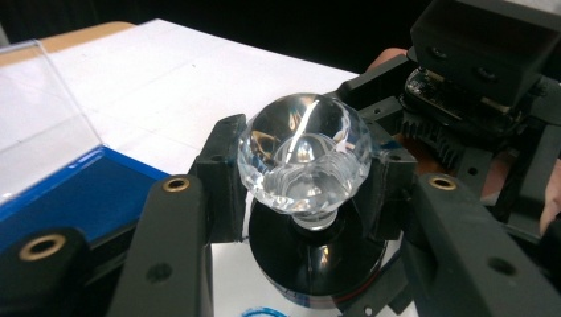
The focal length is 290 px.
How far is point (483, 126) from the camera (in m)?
0.113
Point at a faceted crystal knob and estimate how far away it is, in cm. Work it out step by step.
Pixel: (304, 148)
Opposite edges: (272, 209), (336, 99)
Apparent size = sqrt((336 - 272)^2 + (209 - 99)^2) = 127 px
Actual size: about 3.9 cm
Depth = focal length * actual size / apparent size = 290 * 3.9 / 127 = 8.9 cm
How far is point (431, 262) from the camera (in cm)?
7.0
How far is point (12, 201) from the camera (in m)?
0.182
